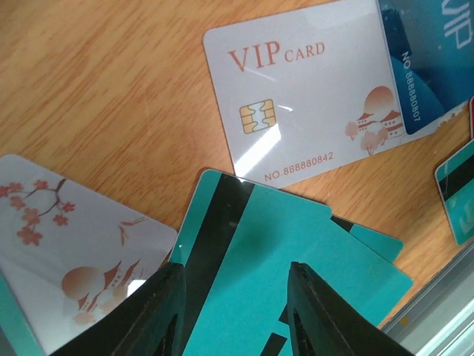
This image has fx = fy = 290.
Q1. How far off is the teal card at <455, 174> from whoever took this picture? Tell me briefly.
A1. Depth: 12.6 cm.

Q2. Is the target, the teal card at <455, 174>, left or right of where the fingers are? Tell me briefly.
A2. Hmm, right.

